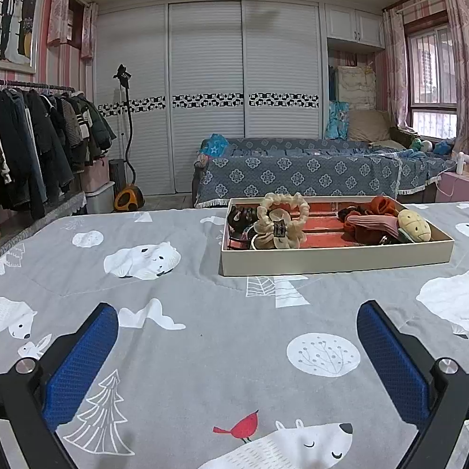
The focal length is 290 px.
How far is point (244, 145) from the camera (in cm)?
334.9
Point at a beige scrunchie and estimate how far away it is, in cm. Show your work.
Position in the image: (265, 239)
Edges: (257, 221), (306, 221)
Size in pixels = 306 - 257 = 49 px
True size ≈ 6.3 cm
Depth = focal length · true size / size in pixels = 290 · 6.3 / 49 = 37.3 cm
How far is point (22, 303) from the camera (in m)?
0.271
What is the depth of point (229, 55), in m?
3.195
